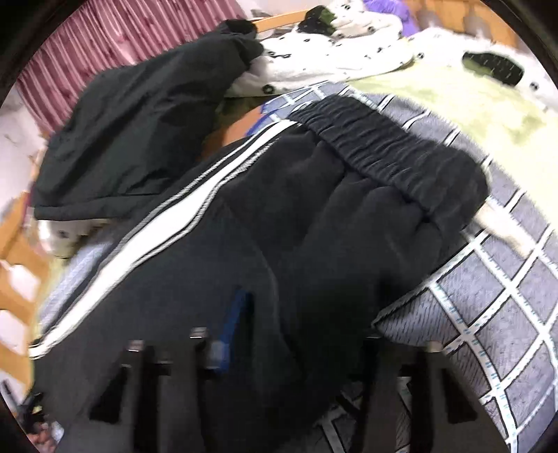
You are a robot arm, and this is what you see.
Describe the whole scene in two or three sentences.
A black garment with a white stripe and a ribbed, gathered edge is spread over a grey cloth patterned with white lines. Behind it are another black item, some patterned fabrics and parts of a wooden frame, with a reddish curtain at the upper left. The blurry dark fingers of the gripper show at the bottom.
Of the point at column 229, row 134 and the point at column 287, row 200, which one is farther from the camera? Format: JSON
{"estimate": "point at column 229, row 134"}
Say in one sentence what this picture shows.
A black garment with a white stripe lies on a grey checked cloth, with the gripper in front of it.
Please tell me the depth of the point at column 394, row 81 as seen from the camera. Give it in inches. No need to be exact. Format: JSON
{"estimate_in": 11}
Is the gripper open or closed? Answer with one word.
Open
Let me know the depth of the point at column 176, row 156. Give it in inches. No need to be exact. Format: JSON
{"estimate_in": 9}
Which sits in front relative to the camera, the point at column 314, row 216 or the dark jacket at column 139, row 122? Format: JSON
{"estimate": "point at column 314, row 216"}
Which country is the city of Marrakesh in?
Morocco
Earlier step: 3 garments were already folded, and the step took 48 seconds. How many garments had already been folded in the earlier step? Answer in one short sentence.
3 garments had already been folded.
